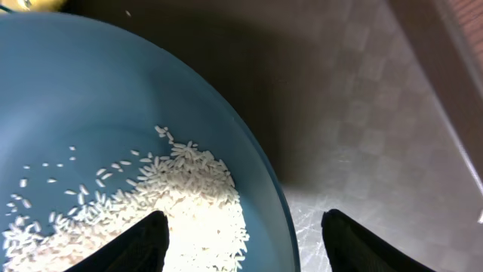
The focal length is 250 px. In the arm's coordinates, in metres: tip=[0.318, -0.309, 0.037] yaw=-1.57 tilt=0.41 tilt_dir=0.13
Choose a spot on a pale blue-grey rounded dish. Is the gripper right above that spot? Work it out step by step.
Pale blue-grey rounded dish: at (94, 85)
Where the gripper would land: (244, 198)
Error right in the picture ≈ -0.076 m
Error up in the picture ≈ 0.057 m
Picture right, in the arm's axes = (cos(yaw), sin(yaw)) = (cos(-1.57), sin(-1.57)) = (0.001, -1.000)
Picture up, in the arm's axes = (-sin(yaw), cos(yaw)) = (1.000, 0.001)
Move = error right × picture right + error up × picture up = -0.076 × (0.001, -1.000) + 0.057 × (1.000, 0.001) = (0.057, 0.076) m
Target = tip + move = (0.318, -0.309) + (0.057, 0.076) = (0.375, -0.233) m
Distance to move = √(0.057² + 0.076²) = 0.095 m
Lined up (within 0.02 m)? 0.095 ≥ 0.02, so no
